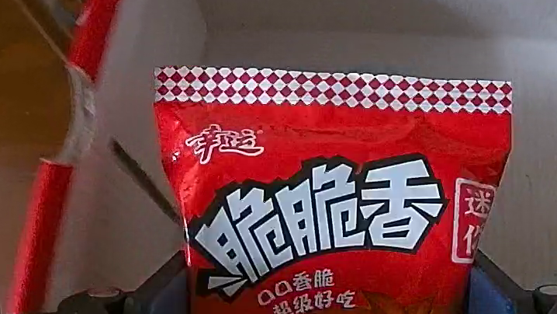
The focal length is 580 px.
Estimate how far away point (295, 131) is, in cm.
11.1
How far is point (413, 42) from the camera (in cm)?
25.7
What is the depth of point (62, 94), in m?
1.078
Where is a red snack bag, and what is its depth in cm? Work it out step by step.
Position in the image: (337, 200)
Edge pixels: (186, 243), (473, 255)
Size in the image = sqrt((473 - 186)**2 + (255 - 243)**2) = 287 px
Physical size ~ 6.0 cm
Distance from the camera = focal length * physical size / size in the image = 580 * 6.0 / 287 = 12.1 cm
